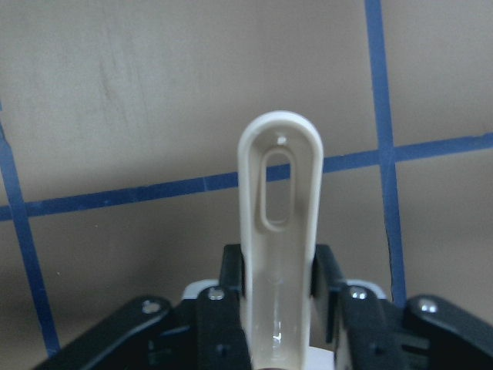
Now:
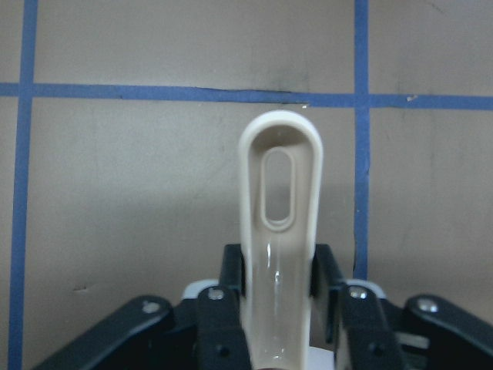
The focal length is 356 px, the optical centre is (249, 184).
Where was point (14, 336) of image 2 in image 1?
out of view
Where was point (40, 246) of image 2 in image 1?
out of view
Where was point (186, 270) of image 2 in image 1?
out of view
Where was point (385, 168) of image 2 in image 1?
out of view
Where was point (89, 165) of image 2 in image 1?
out of view
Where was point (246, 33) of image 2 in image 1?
out of view
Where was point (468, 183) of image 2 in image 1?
out of view
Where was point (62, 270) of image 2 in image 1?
out of view
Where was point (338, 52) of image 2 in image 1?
out of view
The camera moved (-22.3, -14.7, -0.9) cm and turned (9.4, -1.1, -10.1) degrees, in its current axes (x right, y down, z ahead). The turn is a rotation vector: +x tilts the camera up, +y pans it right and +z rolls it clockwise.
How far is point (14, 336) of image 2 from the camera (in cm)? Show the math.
Same point in image 1: out of view, so can't triangulate
Depth ≈ 24.4 cm
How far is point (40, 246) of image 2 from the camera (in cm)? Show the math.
Same point in image 1: out of view, so can't triangulate
Depth ≈ 24.9 cm
